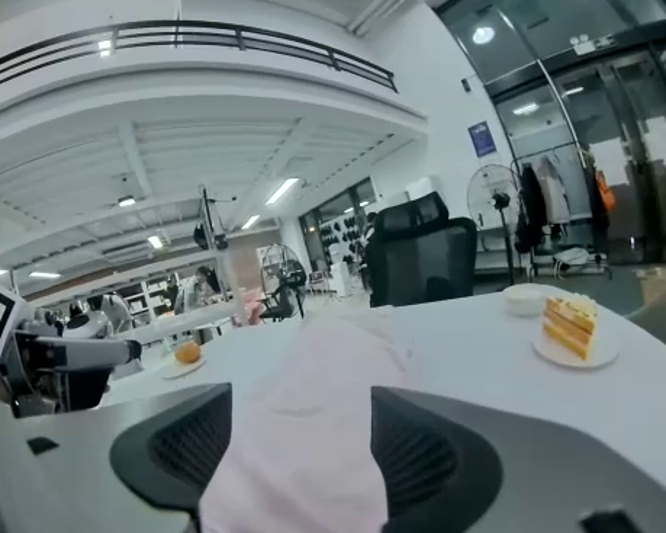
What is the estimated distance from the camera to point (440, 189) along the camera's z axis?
10.601 ft

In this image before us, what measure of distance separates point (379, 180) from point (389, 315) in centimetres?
398.1

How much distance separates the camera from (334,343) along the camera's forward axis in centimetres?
52.0

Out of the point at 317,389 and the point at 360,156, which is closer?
the point at 317,389

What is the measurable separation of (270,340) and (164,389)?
33.7 centimetres

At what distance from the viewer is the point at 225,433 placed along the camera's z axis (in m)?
0.07

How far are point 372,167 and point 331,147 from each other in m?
1.04

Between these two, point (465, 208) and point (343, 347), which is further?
point (465, 208)

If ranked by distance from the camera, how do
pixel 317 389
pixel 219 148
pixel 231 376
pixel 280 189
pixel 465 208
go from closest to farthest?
pixel 317 389 < pixel 231 376 < pixel 219 148 < pixel 465 208 < pixel 280 189

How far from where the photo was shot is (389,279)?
3.392ft

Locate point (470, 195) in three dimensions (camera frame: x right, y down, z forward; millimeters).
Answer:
(1925, -983, 2785)

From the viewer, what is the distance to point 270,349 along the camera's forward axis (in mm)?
570

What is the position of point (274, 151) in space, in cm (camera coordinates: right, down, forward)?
(-85.8, -179.5, 309.8)

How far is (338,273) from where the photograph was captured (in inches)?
192.60

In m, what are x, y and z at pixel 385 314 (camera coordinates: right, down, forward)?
(0.157, 0.141, 0.640)

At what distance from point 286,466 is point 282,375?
22.6 centimetres

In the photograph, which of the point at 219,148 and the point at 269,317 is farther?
the point at 269,317

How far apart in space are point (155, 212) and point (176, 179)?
5.870 feet

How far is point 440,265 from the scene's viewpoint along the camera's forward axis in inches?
34.65

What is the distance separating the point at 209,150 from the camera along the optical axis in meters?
2.39

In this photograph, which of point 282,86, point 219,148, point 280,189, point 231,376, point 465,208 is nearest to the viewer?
point 231,376

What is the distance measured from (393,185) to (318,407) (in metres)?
4.12

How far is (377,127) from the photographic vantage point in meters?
2.70
